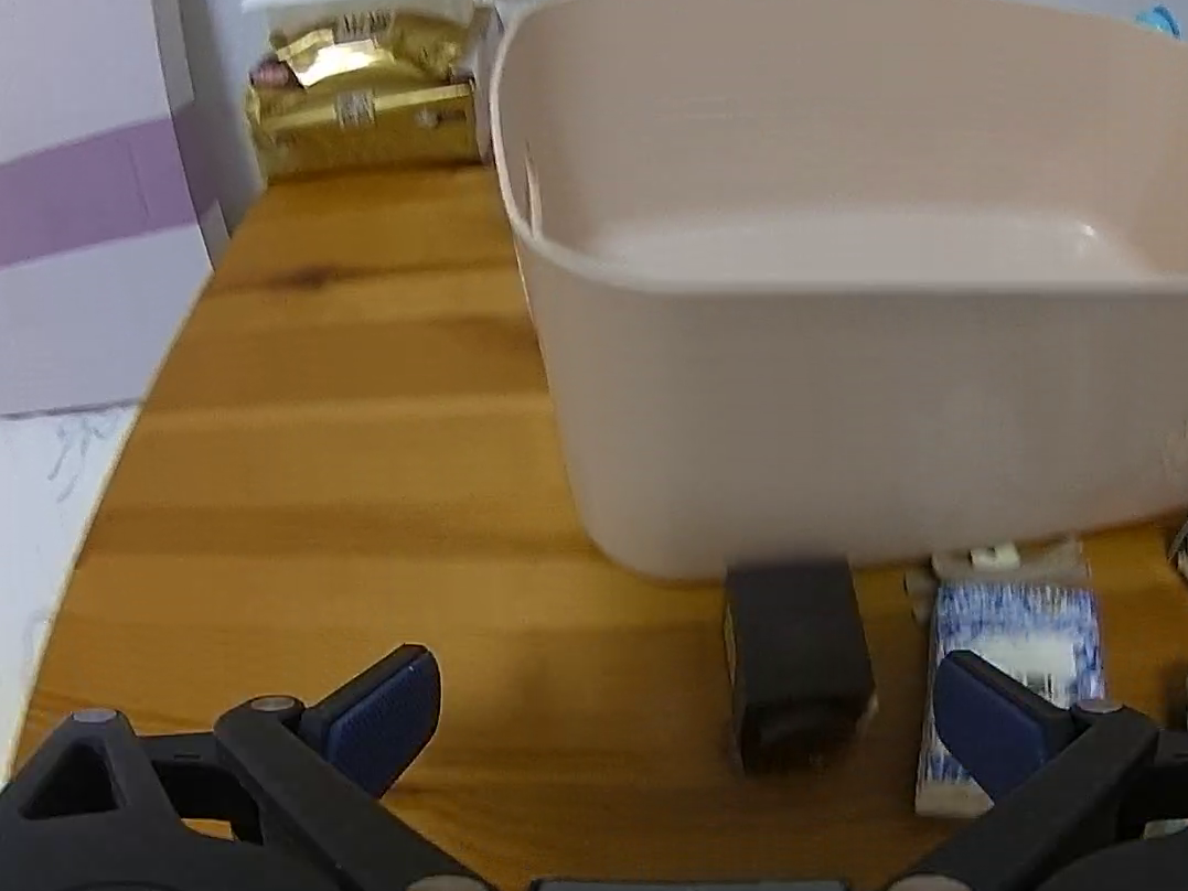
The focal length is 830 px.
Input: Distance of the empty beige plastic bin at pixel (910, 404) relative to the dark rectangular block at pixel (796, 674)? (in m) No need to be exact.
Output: approx 0.07 meters
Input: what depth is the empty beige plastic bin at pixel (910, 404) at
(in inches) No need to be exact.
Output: 7 inches or so.
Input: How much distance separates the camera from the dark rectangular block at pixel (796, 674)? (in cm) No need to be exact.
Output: About 19 centimeters from the camera.
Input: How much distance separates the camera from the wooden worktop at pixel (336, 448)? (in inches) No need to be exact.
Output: It's about 11 inches away.
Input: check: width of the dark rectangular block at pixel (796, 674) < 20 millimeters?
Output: No.
